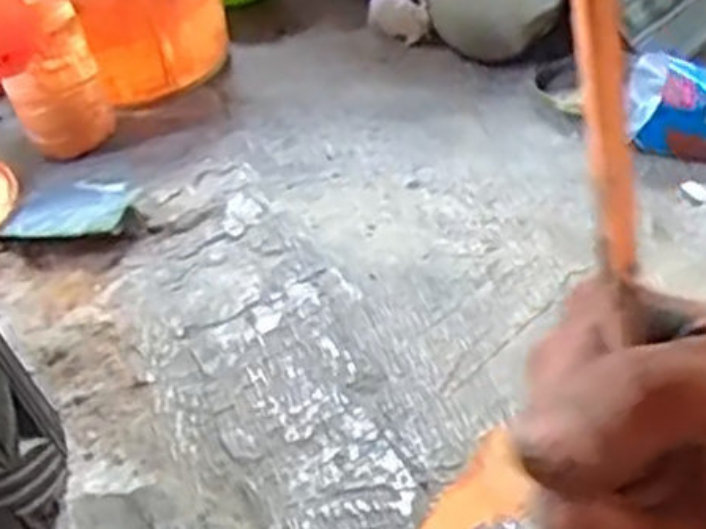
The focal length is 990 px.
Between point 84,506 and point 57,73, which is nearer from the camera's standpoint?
point 84,506

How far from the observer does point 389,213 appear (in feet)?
2.721

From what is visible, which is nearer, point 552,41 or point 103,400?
point 103,400

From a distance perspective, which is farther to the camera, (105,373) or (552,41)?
(552,41)

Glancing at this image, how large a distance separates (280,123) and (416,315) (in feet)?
0.958

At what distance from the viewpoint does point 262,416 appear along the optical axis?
659 millimetres

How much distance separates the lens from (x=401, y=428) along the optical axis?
0.637 m

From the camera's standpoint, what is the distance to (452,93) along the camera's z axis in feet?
3.396

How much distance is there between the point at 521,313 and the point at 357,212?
6.92 inches

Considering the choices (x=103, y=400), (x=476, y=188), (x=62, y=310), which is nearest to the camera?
(x=103, y=400)

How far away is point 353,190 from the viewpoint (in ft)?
2.819

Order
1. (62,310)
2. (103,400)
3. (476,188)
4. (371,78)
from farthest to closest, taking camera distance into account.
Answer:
(371,78)
(476,188)
(62,310)
(103,400)

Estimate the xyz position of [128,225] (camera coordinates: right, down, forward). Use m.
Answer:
(-0.187, -0.033, 0.826)

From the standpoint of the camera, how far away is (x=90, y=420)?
2.277 feet

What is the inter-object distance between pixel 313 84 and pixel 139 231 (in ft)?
0.909

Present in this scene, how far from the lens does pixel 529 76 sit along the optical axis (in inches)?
42.27

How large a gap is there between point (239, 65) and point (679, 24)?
463 millimetres

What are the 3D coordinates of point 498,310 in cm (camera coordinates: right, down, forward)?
(10.7, 3.4, 73.3)

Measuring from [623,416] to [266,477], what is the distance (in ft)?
1.403

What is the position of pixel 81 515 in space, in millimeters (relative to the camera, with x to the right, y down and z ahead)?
(-168, 155, 616)

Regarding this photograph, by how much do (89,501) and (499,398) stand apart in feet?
0.889

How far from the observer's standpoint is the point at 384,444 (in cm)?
62.8

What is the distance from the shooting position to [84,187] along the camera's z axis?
2.863ft
